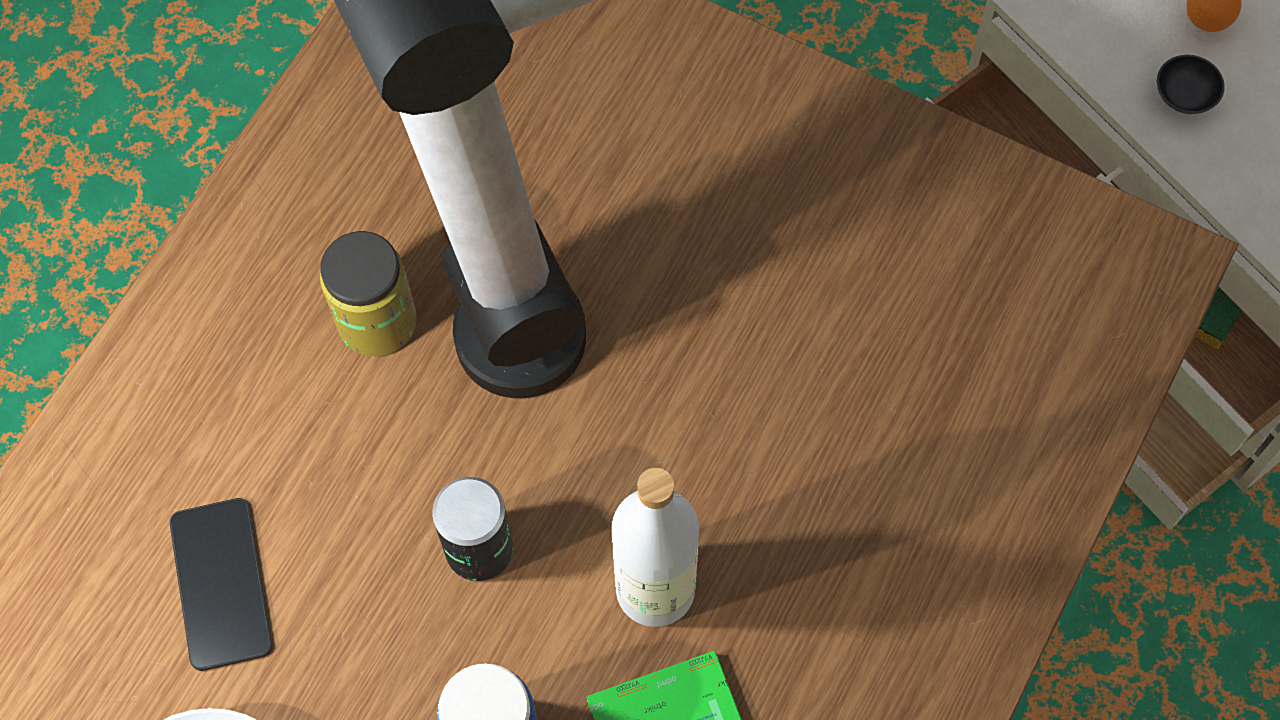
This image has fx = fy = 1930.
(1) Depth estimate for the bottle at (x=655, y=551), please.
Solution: 1.65 m
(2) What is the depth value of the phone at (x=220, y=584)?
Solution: 1.85 m
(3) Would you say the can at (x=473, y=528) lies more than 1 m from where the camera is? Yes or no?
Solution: yes
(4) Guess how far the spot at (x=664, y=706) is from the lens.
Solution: 1.79 m
